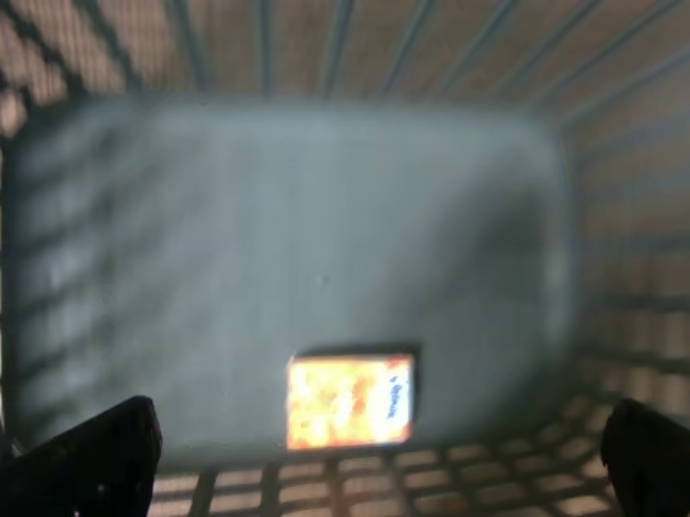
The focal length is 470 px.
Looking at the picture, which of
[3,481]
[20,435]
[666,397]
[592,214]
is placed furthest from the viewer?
[592,214]

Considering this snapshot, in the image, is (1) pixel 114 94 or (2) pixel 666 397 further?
(1) pixel 114 94

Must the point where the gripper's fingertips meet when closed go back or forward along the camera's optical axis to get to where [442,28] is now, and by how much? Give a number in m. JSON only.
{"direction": "forward", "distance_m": 0.131}

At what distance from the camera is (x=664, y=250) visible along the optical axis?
248 millimetres

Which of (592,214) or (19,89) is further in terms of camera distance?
(592,214)

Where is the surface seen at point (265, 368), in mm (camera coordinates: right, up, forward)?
(-49, -69, 296)

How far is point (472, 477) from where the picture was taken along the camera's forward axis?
0.892ft

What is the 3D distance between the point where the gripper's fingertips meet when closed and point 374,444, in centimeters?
21.8

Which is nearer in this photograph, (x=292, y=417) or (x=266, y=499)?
(x=266, y=499)

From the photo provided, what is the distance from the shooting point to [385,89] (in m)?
0.292

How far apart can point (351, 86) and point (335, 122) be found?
0.082ft

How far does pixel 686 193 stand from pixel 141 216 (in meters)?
0.309

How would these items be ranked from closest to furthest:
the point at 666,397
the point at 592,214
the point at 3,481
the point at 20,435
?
the point at 3,481
the point at 666,397
the point at 20,435
the point at 592,214

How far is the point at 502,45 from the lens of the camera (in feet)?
0.789

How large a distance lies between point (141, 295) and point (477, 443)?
23.5 centimetres

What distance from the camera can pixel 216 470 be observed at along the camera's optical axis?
28.5cm

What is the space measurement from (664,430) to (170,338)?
27.0 cm

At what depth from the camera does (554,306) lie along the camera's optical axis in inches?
12.80

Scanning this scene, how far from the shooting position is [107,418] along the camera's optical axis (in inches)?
3.50

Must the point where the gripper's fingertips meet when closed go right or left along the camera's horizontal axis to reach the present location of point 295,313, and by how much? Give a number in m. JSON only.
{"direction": "left", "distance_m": 0.037}

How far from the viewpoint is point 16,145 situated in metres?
0.274

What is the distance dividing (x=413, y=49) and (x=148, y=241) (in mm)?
190

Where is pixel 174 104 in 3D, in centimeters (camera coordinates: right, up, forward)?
(-10.2, 9.3, 28.9)

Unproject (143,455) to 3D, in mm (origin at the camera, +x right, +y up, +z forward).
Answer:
(-42, -41, 99)

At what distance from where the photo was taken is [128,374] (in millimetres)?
289

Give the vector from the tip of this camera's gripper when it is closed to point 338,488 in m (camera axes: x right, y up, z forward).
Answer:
(-0.009, -0.097, 0.169)

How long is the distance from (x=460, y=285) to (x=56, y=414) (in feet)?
0.849
